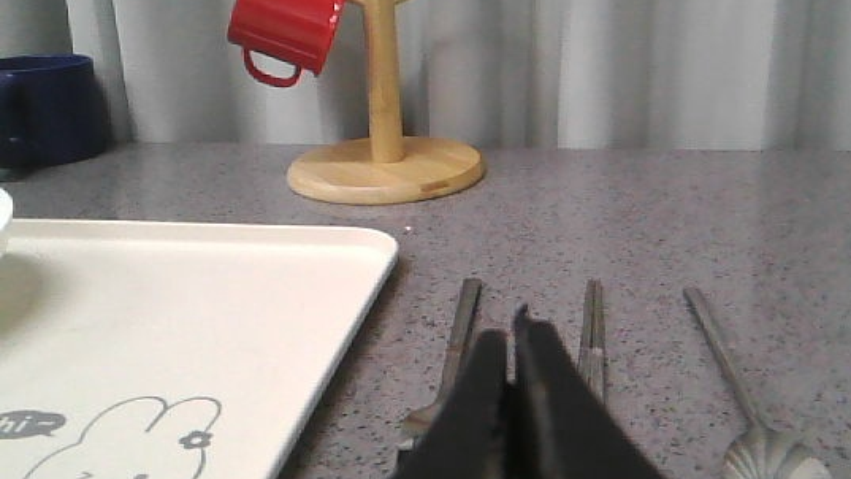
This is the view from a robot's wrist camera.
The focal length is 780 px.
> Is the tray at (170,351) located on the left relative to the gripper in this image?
yes
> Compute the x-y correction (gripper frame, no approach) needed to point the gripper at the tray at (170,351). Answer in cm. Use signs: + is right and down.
-15, 13
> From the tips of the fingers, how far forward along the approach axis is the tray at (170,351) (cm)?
20
